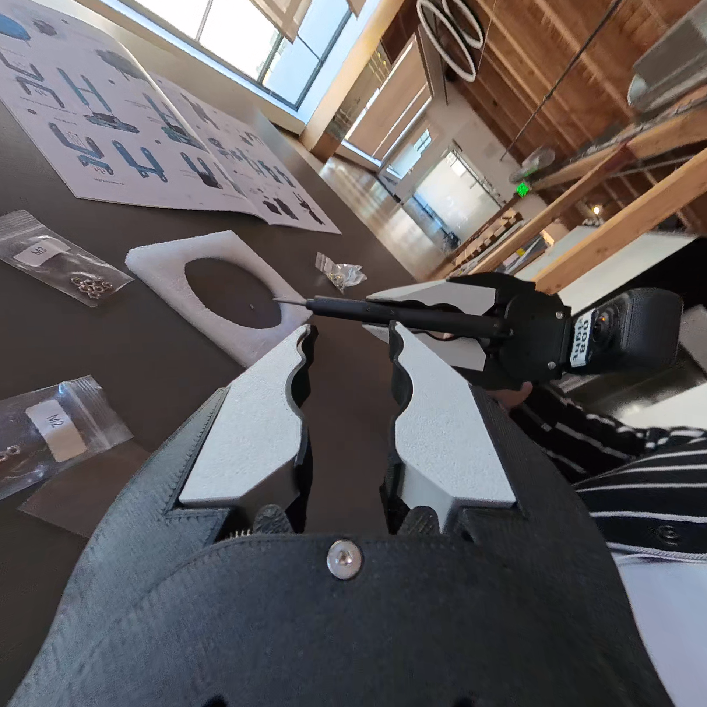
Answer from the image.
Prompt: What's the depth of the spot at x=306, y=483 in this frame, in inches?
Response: The depth is 7.7 in.

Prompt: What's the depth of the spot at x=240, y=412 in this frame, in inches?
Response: The depth is 3.4 in.

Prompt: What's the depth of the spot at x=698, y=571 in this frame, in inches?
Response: The depth is 6.9 in.

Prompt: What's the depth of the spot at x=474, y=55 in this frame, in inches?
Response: The depth is 166.6 in.

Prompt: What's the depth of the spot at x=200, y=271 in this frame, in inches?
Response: The depth is 9.9 in.

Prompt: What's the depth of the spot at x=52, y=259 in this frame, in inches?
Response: The depth is 6.9 in.

